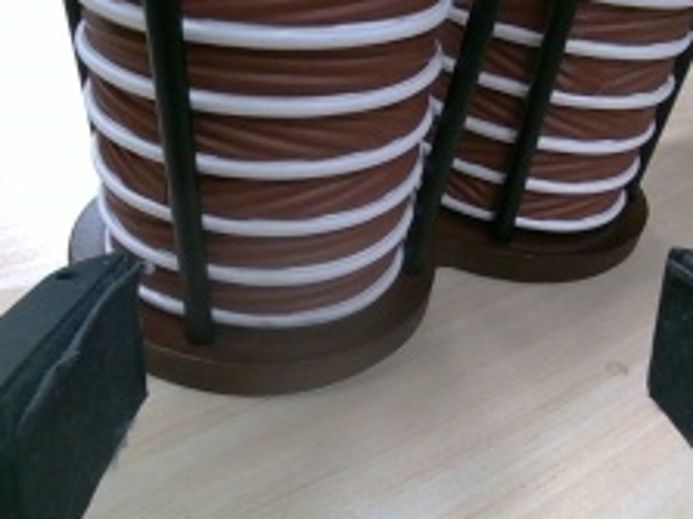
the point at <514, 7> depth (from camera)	18 cm
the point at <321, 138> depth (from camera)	14 cm
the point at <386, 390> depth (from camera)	18 cm
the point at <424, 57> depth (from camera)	15 cm
